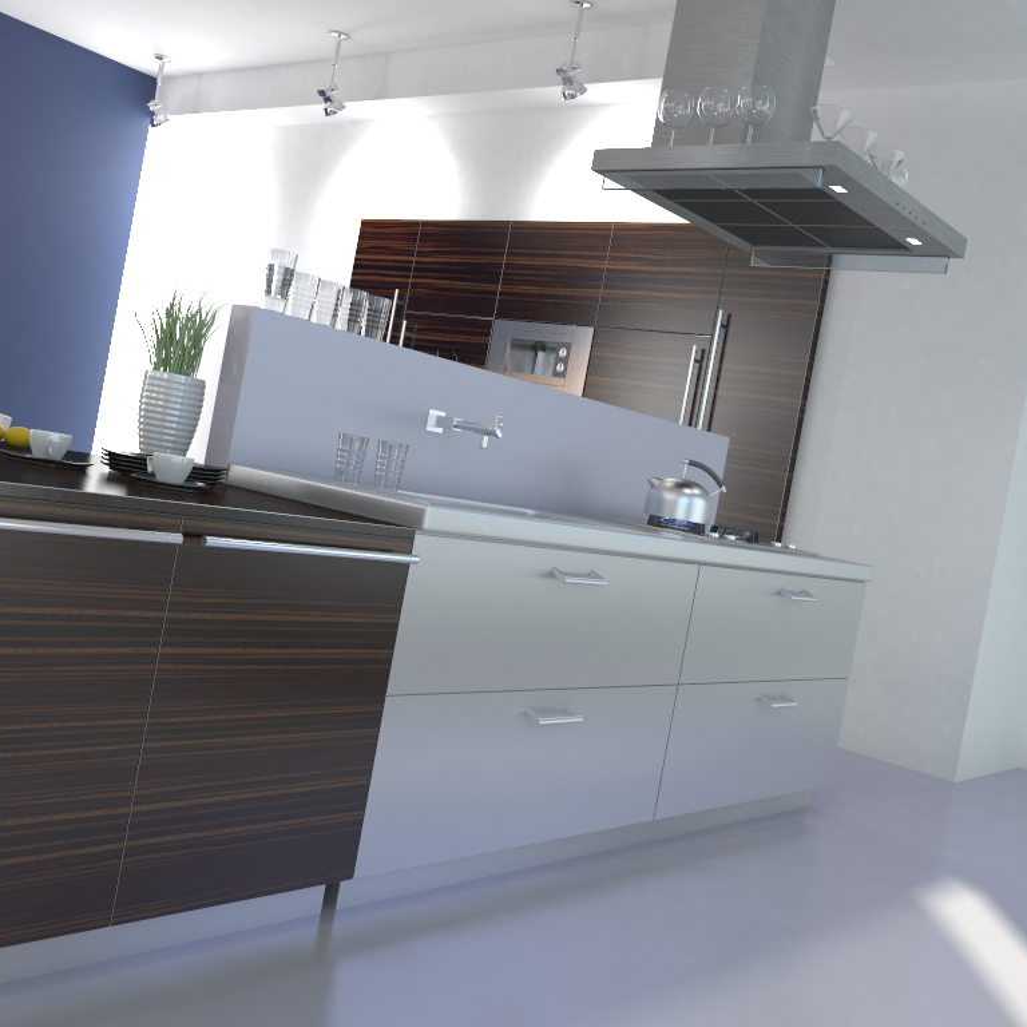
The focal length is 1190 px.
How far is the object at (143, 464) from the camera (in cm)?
266.0
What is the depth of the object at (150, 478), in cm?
266.0
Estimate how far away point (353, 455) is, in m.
2.804
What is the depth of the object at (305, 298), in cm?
309.6
